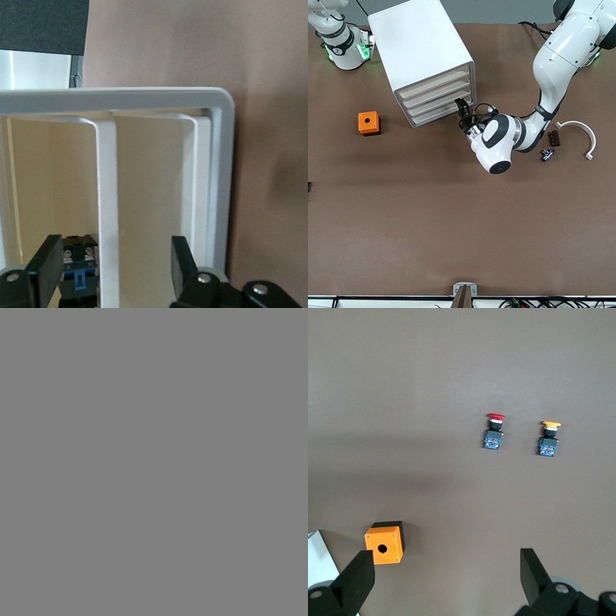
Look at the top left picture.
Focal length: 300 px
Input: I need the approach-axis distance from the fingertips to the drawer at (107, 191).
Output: 0.016 m
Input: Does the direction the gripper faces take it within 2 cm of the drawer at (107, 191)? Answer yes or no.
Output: No
